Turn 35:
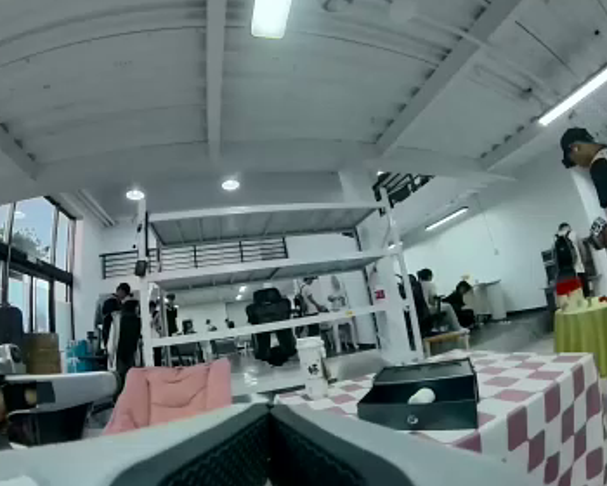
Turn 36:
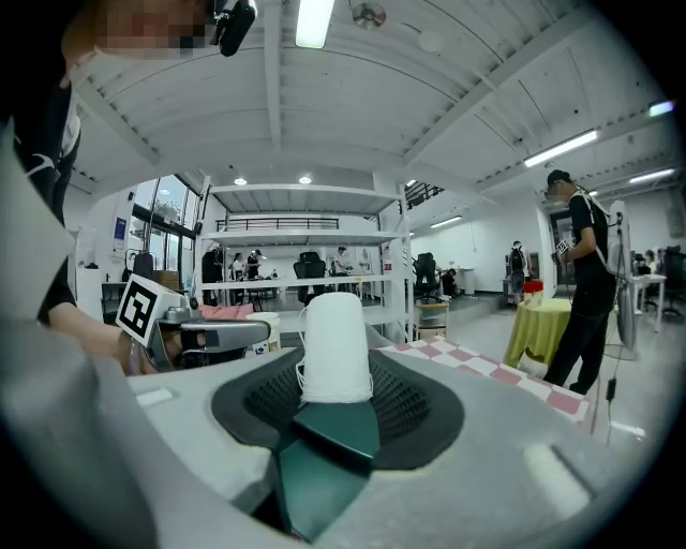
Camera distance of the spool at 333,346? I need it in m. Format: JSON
{"value_m": 0.08}
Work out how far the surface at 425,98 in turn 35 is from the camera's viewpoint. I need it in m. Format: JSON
{"value_m": 2.33}
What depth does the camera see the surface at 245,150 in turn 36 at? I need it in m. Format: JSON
{"value_m": 1.72}
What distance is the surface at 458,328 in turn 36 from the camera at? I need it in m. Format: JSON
{"value_m": 2.54}
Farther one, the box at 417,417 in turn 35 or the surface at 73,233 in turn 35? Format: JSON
{"value": "surface at 73,233 in turn 35"}
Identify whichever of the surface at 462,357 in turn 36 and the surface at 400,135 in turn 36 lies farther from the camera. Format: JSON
{"value": "surface at 400,135 in turn 36"}
